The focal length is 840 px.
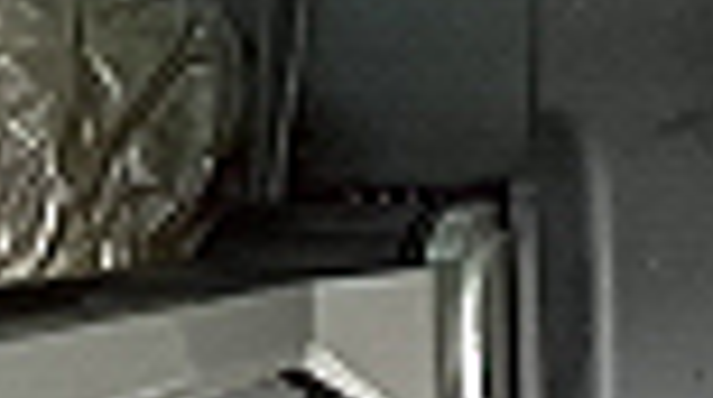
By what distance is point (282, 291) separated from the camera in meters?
0.284

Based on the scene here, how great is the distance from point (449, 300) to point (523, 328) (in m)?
0.078

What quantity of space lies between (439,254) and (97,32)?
0.629 feet

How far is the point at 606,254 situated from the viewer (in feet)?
1.379

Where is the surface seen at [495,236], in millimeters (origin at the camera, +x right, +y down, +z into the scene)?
(66, 17, 397)

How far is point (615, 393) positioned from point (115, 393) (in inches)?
10.70

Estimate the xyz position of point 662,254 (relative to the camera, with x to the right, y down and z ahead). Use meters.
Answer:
(0.152, 0.027, 0.411)

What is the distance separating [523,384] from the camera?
41.9cm

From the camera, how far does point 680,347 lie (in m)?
0.406

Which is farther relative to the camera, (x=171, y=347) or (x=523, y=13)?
(x=523, y=13)

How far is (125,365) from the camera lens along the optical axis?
0.224 metres

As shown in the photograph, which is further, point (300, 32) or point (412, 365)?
point (300, 32)

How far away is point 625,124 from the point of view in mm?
422

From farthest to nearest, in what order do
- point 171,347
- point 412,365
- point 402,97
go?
point 402,97 → point 412,365 → point 171,347

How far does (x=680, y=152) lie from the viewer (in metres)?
0.411

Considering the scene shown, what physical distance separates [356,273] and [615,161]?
0.555 ft

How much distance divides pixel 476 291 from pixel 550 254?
8.3 cm

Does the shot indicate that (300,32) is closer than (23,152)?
No

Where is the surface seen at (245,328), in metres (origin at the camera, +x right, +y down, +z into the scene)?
(-0.033, 0.039, 0.265)

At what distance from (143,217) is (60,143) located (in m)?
0.052

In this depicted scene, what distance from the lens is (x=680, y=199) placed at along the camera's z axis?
410mm

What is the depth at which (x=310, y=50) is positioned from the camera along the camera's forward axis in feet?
1.760

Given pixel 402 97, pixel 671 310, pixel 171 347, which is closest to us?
pixel 171 347
